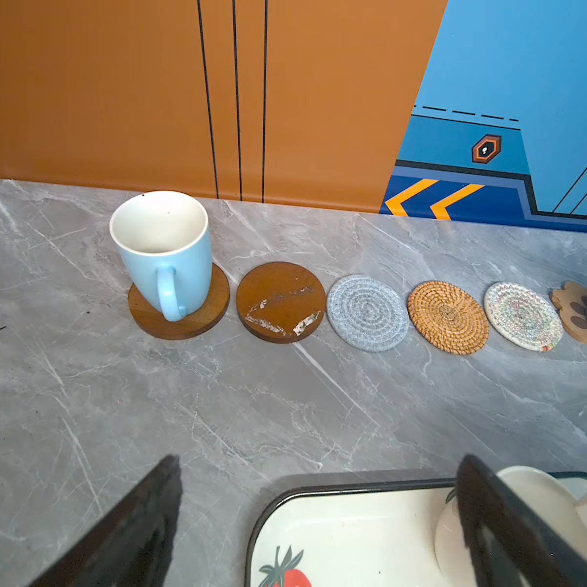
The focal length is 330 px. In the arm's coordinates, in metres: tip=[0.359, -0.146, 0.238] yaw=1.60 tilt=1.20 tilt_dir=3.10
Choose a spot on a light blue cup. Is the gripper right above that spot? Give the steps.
Light blue cup: pixel (162, 255)
Going straight down, the gripper lands at: (269, 555)
Gap right in the picture ≈ -0.112 m
Gap up in the picture ≈ 0.178 m
Picture right, in the arm's axes = (cos(yaw), sin(yaw)) = (cos(1.60), sin(1.60)) = (-0.029, 1.000)
Picture up, in the arm's axes = (-sin(yaw), cos(yaw)) = (-1.000, -0.029)
Move = gap right × picture right + gap up × picture up = -0.112 × (-0.029, 1.000) + 0.178 × (-1.000, -0.029) = (-0.175, -0.117) m
Target = tip + move = (0.359, -0.146) + (-0.175, -0.117) = (0.184, -0.263) m
Length of the move = √((-0.175)² + (-0.117)²) = 0.211 m
Lined up (within 0.02 m)? 0.211 ≥ 0.02, so no
